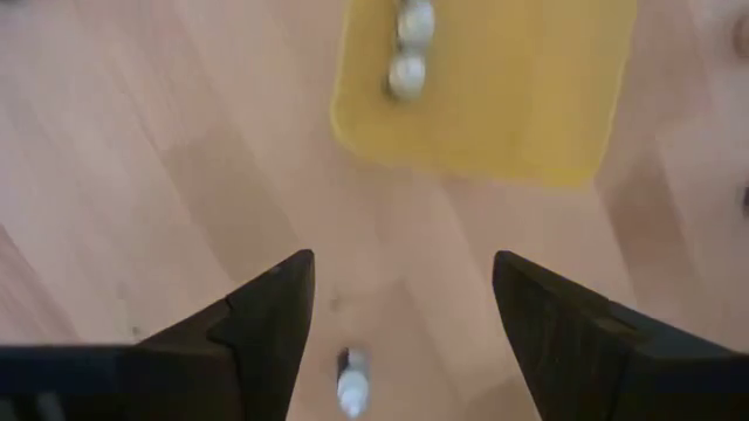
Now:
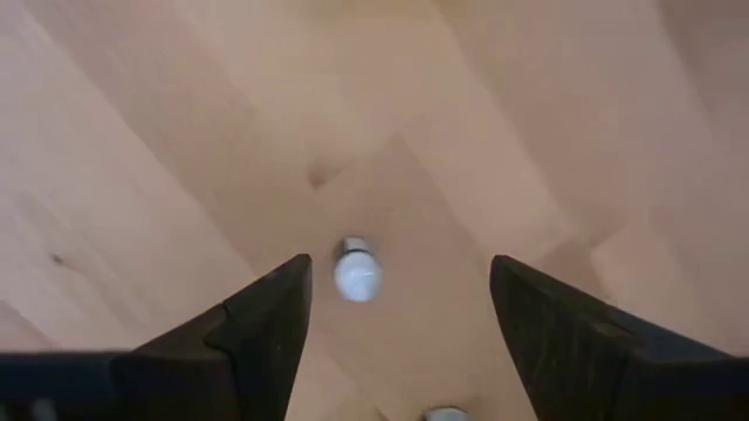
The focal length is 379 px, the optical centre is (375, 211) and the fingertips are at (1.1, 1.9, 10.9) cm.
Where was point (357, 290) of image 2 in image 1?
[353, 408]
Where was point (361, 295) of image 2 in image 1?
[355, 411]
